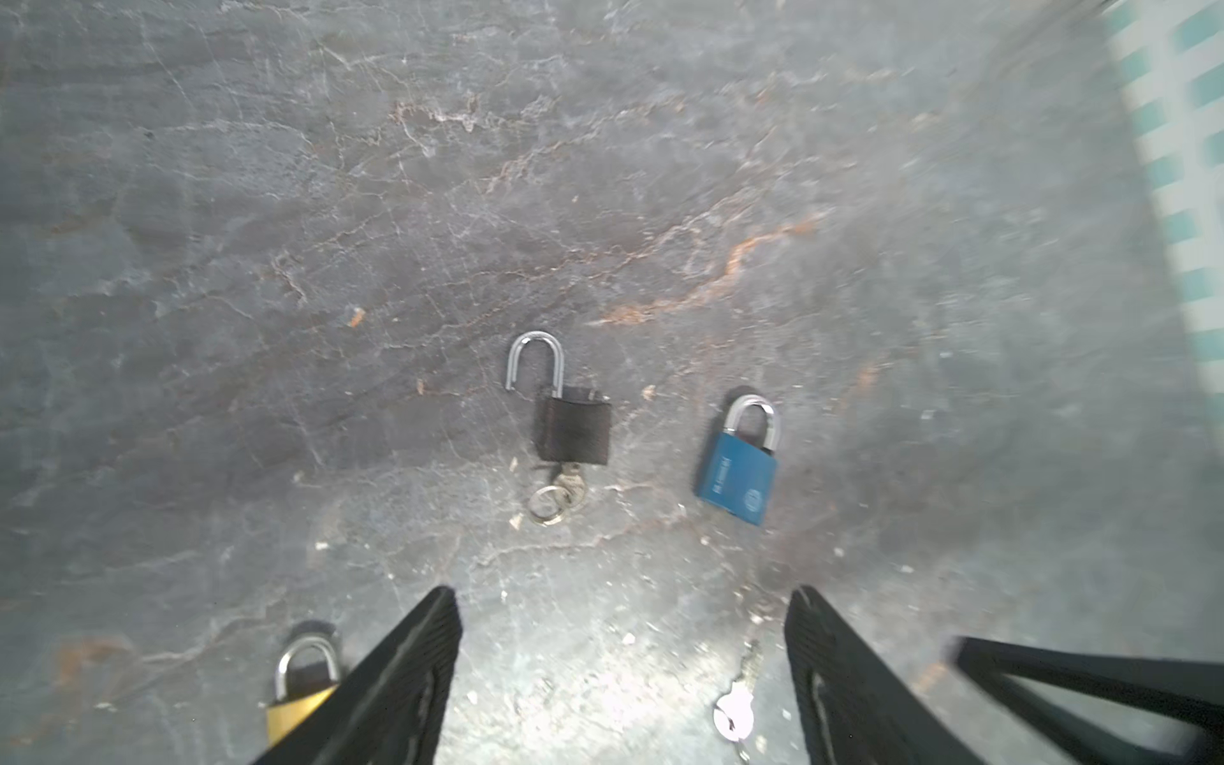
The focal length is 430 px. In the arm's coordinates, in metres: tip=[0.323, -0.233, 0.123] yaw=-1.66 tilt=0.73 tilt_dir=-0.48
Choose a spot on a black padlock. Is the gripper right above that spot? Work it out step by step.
Black padlock: at (572, 424)
Where the gripper would land: (537, 534)
Error right in the image ≈ 0.013 m
Error up in the image ≈ 0.047 m
Image right, in the arm's axes = (cos(yaw), sin(yaw)) = (cos(-1.66), sin(-1.66)) = (-0.089, -0.996)
Image up, in the arm's axes = (-sin(yaw), cos(yaw)) = (0.996, -0.089)
Move = error right × image right + error up × image up = 0.013 × (-0.089, -0.996) + 0.047 × (0.996, -0.089) = (0.046, -0.017) m
Goal = tip + move = (0.323, -0.233) + (0.046, -0.017) = (0.369, -0.250) m
Length of the move = √(0.046² + (-0.017)²) = 0.049 m
Lined up (within 0.02 m)? 0.049 ≥ 0.02, so no
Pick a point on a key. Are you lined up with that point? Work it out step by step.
Key: at (560, 493)
Where the gripper would land: (537, 534)
Error right in the image ≈ 0.009 m
Error up in the image ≈ 0.018 m
Image right, in the arm's axes = (cos(yaw), sin(yaw)) = (cos(-1.66), sin(-1.66)) = (-0.089, -0.996)
Image up, in the arm's axes = (-sin(yaw), cos(yaw)) = (0.996, -0.089)
Move = error right × image right + error up × image up = 0.009 × (-0.089, -0.996) + 0.018 × (0.996, -0.089) = (0.017, -0.011) m
Goal = tip + move = (0.323, -0.233) + (0.017, -0.011) = (0.340, -0.244) m
Length of the move = √(0.017² + (-0.011)²) = 0.02025 m
Lined up (within 0.02 m)? 0.02025 ≥ 0.02, so no
